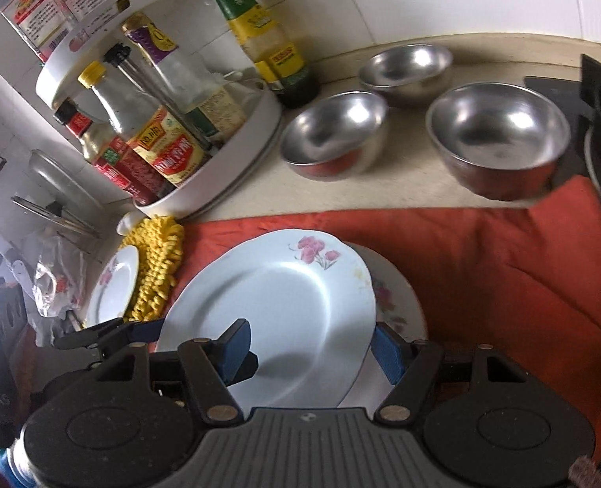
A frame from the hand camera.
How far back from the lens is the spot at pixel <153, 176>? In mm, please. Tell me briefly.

The spot at pixel <153, 176> sits about 375 millimeters away.

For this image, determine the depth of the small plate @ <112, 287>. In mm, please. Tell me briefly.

403 millimeters from the camera.

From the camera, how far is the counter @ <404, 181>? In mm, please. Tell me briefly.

249 millimeters, roughly.

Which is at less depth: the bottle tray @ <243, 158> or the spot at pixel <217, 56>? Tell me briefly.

The bottle tray @ <243, 158>, it seems.

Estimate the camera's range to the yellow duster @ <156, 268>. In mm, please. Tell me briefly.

Approximately 345 millimeters.

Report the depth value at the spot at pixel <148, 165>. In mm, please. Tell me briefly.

Somewhere near 365 millimeters.

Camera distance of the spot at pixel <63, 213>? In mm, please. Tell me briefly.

That's 490 millimeters.

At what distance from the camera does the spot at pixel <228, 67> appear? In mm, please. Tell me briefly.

Roughly 466 millimeters from the viewpoint.

